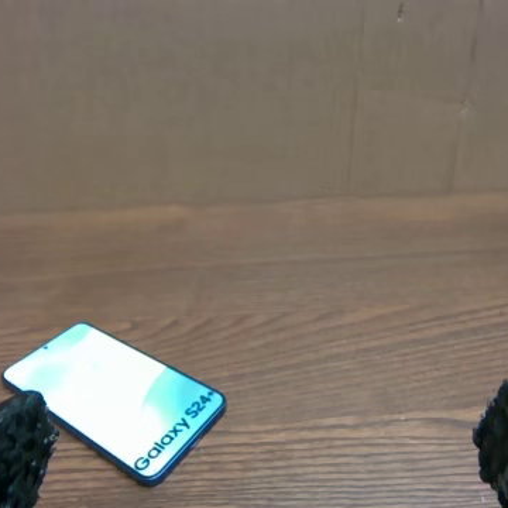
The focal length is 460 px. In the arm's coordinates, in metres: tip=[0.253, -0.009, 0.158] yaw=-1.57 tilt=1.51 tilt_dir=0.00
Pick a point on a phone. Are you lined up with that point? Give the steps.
Phone: pixel (124, 401)
Where the gripper would land if lowered straight down: below the picture
Error right in the picture ≈ -0.099 m
Error up in the picture ≈ 0.152 m
Picture right, in the arm's axes = (cos(yaw), sin(yaw)) = (cos(-1.57), sin(-1.57)) = (0.001, -1.000)
Picture up, in the arm's axes = (-sin(yaw), cos(yaw)) = (1.000, 0.001)
Move = error right * picture right + error up * picture up = -0.099 * (0.001, -1.000) + 0.152 * (1.000, 0.001) = (0.152, 0.099) m
New position = tip + move = (0.253, -0.009) + (0.152, 0.099) = (0.405, 0.090) m
Distance to move = sqrt(0.152^2 + 0.099^2) = 0.181 m
Lined up (within 0.02 m)? 0.181 >= 0.02, so no
